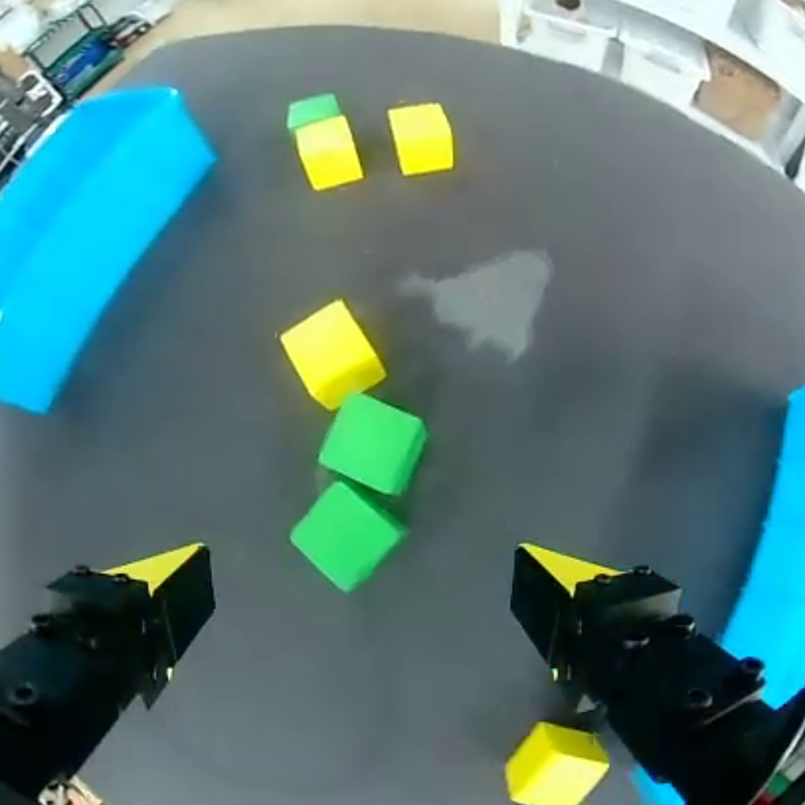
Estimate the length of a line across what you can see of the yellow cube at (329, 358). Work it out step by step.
Physical size ≈ 2.9 cm
Opposite edges: (300, 377), (364, 337)
Size in the image = √((364 - 300)² + (377 - 337)²) = 75 px
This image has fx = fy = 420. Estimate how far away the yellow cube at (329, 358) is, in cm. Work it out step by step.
Depth = focal length × physical size / size in the image = 420 × 2.9 / 75 = 16.2 cm
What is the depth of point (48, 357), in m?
0.201
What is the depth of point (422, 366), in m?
0.182
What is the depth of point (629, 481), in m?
0.153
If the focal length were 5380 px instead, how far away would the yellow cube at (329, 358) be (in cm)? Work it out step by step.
Depth = focal length × physical size / size in the image = 5380 × 2.9 / 75 = 208.0 cm
